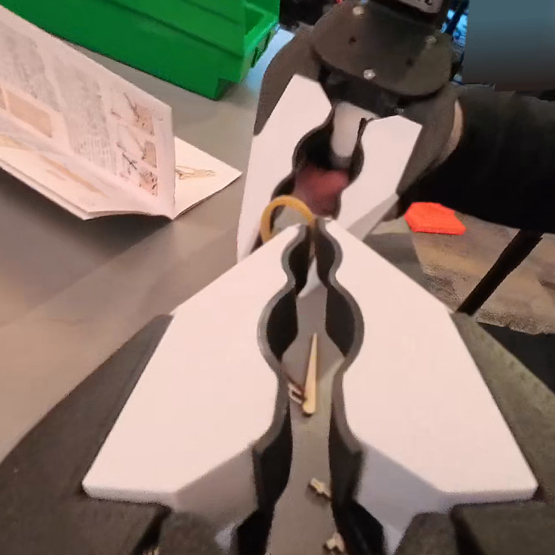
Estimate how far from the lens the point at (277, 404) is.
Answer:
Approximately 76 millimetres
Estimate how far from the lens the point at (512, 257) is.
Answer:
Approximately 727 millimetres
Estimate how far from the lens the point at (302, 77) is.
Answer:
Approximately 227 millimetres
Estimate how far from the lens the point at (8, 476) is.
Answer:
Approximately 68 millimetres
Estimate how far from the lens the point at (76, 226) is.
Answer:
Approximately 273 millimetres
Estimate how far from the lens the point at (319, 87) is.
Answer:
Approximately 225 millimetres
